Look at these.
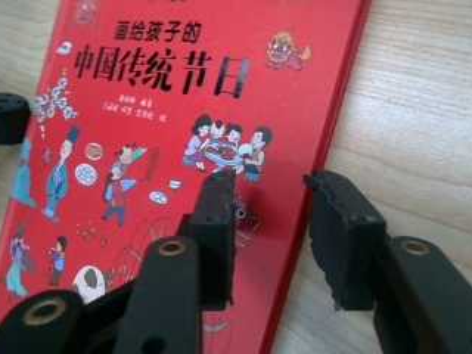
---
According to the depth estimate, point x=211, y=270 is 70 millimeters from the camera.
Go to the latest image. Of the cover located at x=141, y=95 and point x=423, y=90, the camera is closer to point x=423, y=90.
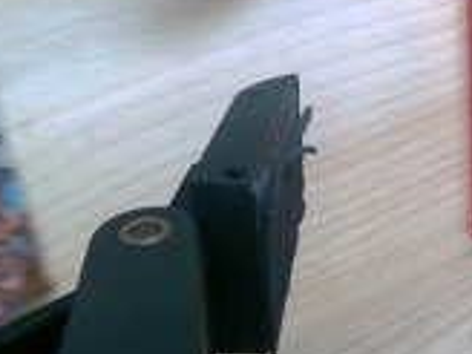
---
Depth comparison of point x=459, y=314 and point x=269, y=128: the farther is point x=459, y=314.
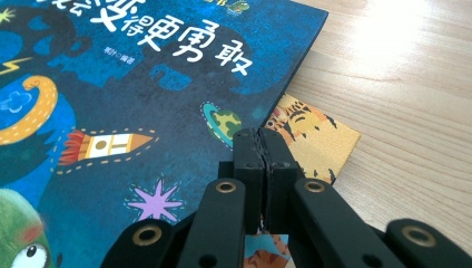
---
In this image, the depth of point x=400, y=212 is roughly 120 millimeters.
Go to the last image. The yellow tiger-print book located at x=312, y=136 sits 119 millimeters from the camera.
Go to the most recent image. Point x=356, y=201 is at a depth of 124 millimeters.
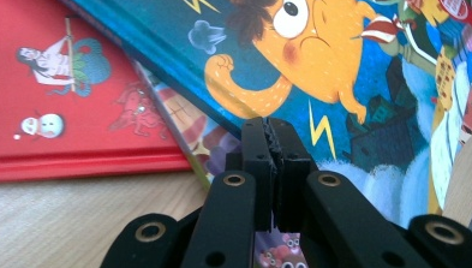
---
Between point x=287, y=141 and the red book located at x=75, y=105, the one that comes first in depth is point x=287, y=141.
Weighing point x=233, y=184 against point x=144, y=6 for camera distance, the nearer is point x=233, y=184.
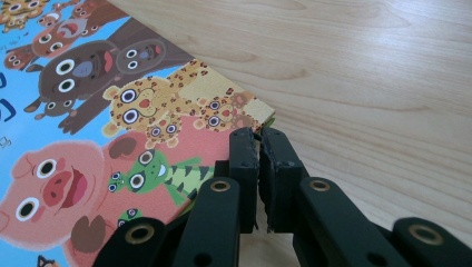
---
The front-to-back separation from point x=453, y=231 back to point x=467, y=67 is 35 millimeters.
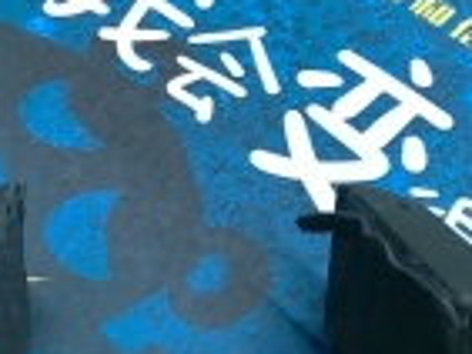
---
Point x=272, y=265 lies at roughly 116 millimeters from the camera.
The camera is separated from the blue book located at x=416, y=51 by 146 millimeters.
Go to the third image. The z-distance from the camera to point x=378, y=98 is 152 millimeters.
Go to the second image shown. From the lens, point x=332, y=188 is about 212 millimeters away.
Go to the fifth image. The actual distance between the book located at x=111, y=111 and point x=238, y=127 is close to 72 millimeters.
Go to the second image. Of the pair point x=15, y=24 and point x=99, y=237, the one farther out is point x=15, y=24.
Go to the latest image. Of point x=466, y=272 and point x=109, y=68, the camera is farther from point x=109, y=68.
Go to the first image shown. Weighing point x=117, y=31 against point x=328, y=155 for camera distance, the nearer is point x=328, y=155.
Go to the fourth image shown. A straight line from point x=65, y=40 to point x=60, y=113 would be 33 millimeters long.
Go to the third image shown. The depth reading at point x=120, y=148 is 112 millimeters.
